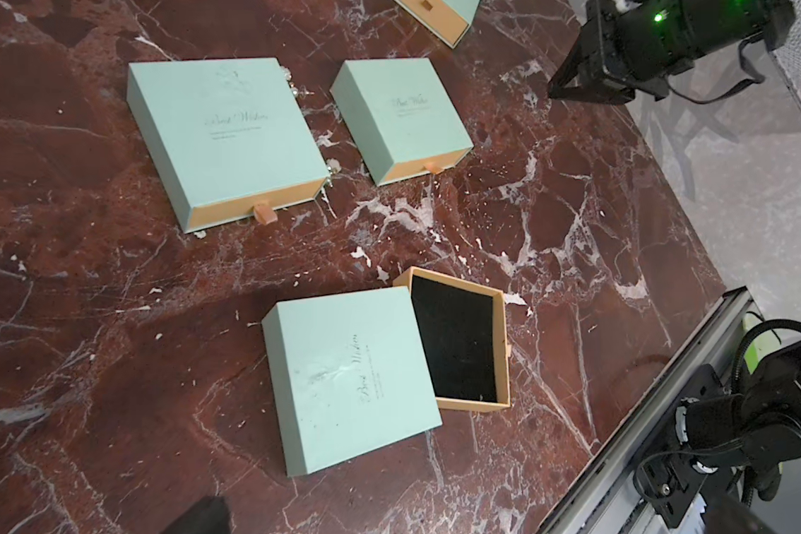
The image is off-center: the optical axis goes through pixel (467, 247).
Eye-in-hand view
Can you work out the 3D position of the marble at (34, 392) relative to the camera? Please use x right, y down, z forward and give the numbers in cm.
-21.2, 6.5, 23.3
